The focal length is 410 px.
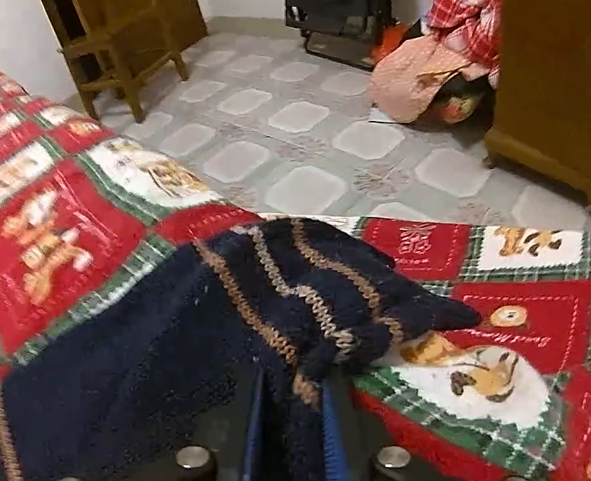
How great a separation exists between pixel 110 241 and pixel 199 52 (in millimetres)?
2124

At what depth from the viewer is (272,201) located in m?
1.08

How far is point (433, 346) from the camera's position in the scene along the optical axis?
13.5cm

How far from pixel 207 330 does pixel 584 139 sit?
99.3 cm

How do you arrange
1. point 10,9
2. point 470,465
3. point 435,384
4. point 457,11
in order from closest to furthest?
point 470,465, point 435,384, point 457,11, point 10,9

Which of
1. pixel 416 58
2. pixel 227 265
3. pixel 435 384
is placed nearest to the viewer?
pixel 435 384

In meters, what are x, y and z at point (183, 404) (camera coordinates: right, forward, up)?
(-0.037, 0.123, -0.053)

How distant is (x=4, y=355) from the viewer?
153 millimetres

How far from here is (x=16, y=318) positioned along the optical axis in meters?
0.17

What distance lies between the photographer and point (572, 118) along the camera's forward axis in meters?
0.76

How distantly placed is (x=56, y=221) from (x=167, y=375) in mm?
146

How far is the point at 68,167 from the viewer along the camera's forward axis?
10.17 inches

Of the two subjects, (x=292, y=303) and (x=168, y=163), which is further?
(x=168, y=163)

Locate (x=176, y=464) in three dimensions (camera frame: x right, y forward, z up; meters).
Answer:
(-0.023, 0.069, -0.044)

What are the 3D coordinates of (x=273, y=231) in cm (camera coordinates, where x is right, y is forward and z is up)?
(-0.9, 16.1, 0.4)

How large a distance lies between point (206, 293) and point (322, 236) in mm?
51

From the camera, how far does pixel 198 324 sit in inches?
5.47

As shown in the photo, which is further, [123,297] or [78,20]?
[78,20]

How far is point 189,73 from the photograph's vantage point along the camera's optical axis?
5.949ft

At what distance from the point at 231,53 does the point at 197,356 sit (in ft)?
6.67

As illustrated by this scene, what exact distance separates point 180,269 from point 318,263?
54mm

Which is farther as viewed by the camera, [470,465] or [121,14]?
[121,14]

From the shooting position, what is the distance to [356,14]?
135.6 centimetres
